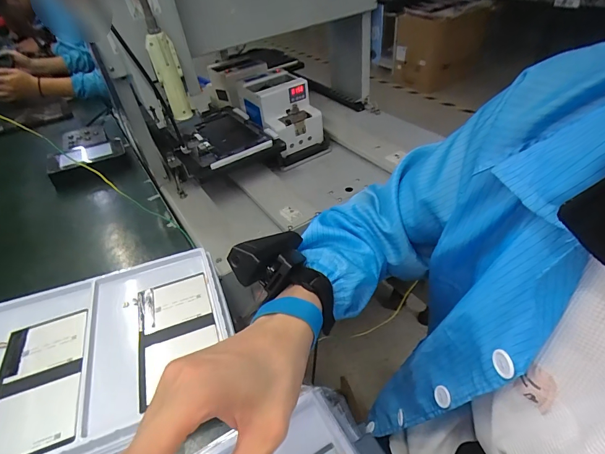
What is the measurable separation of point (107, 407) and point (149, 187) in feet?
1.764

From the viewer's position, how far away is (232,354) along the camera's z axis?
8.53 inches

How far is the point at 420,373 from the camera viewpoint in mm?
382

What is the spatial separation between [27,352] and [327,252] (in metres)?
0.393

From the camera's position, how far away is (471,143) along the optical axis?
11.19 inches

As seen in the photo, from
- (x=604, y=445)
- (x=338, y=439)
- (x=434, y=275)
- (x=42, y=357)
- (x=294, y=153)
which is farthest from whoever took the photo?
(x=294, y=153)

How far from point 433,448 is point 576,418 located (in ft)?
0.806

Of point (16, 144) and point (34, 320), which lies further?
point (16, 144)

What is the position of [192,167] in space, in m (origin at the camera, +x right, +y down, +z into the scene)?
(-0.229, -0.122, 0.737)

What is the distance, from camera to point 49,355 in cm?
42.8

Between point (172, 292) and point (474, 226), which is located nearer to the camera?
point (474, 226)

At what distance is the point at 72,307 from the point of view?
486 mm

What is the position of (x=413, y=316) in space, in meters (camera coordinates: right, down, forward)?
(0.404, 0.325, 1.296)

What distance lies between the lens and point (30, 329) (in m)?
0.459

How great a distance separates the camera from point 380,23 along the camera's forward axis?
89.2 cm

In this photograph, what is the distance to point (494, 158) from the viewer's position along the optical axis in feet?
0.835

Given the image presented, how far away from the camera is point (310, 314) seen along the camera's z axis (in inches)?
10.65

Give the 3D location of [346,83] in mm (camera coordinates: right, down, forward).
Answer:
(140, -457, 1131)

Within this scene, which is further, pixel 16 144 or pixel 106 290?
pixel 16 144

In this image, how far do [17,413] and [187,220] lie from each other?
1.354 feet

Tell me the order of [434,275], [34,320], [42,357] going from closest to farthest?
1. [434,275]
2. [42,357]
3. [34,320]

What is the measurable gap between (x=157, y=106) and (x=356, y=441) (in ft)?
2.089

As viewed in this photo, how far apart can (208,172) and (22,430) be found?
486 mm
